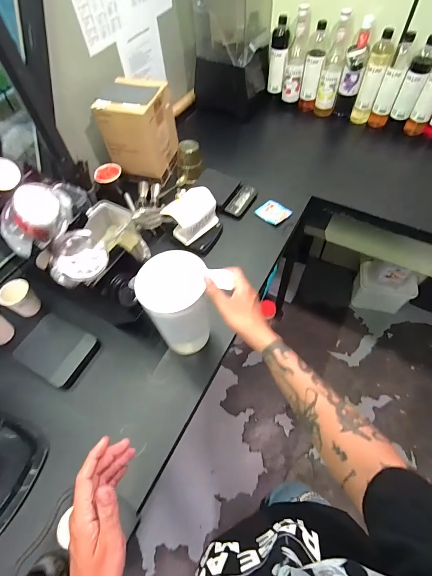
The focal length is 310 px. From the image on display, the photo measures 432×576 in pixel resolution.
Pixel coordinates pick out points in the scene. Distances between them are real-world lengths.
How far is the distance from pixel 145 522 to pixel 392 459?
128.3 centimetres

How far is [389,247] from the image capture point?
4.007ft

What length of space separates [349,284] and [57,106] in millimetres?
1671

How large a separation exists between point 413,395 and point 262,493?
872 mm

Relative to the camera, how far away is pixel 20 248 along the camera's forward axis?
0.625 meters

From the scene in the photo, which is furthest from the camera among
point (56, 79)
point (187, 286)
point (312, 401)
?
point (56, 79)

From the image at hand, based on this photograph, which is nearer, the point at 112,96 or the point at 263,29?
the point at 112,96

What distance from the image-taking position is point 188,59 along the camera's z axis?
1.220m

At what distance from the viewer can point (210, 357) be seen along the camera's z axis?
0.706 meters

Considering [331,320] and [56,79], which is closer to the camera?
[56,79]

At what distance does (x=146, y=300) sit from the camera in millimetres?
527

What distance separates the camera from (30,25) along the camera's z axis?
0.702m

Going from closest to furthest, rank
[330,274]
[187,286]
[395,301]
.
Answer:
1. [187,286]
2. [395,301]
3. [330,274]

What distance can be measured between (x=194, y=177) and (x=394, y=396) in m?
1.404

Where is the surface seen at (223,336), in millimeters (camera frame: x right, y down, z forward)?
(18, 117, 737)

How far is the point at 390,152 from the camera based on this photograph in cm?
115.8

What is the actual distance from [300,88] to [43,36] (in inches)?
34.81

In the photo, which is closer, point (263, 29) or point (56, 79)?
point (56, 79)

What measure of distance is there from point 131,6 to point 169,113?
0.334 meters

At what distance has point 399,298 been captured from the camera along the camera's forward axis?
157.7 centimetres

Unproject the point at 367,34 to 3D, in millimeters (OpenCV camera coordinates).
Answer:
(485, -811, 977)

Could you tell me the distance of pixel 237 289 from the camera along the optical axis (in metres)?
0.529

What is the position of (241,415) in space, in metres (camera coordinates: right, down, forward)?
(0.125, 0.622, 1.488)
